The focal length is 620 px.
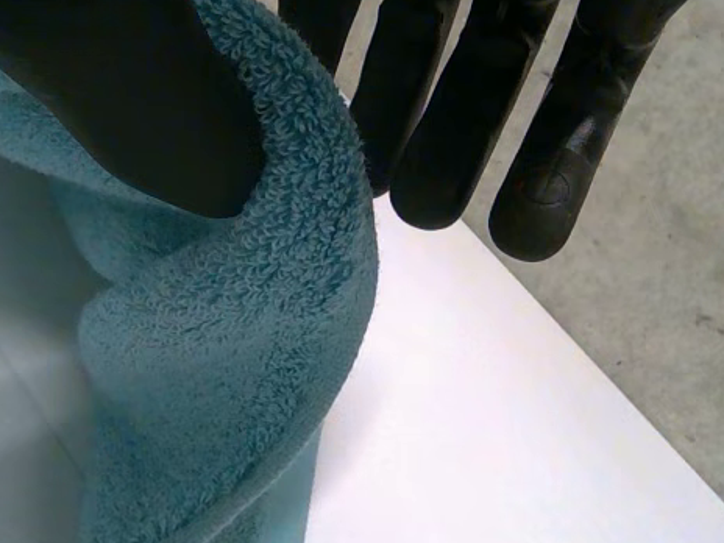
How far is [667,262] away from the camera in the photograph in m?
0.600

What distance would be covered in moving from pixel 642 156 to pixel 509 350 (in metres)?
0.238

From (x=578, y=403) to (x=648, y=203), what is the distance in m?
0.208

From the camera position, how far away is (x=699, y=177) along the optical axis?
0.577 meters

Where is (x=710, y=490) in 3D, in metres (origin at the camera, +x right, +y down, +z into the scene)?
(0.338, 0.212, 0.613)

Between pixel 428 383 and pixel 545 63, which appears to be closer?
pixel 428 383

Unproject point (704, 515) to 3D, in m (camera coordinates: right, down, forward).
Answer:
(0.301, 0.215, 0.558)

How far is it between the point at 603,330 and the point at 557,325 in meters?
0.045

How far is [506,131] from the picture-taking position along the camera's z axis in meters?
0.642

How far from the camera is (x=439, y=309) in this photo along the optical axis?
49.3cm

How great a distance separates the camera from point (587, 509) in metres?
0.436

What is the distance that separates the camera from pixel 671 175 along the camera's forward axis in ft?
1.923

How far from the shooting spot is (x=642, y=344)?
24.46 inches

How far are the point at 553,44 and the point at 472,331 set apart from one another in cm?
31.0

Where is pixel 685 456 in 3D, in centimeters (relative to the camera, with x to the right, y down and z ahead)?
(31.8, 18.1, 62.0)

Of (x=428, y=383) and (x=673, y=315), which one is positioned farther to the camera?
(x=673, y=315)

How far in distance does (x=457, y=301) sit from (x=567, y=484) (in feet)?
0.534

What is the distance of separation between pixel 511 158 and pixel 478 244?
9.6 cm

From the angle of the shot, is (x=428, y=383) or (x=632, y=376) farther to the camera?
(x=632, y=376)

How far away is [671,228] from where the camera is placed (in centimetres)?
59.4

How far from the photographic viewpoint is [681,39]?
1.851 feet
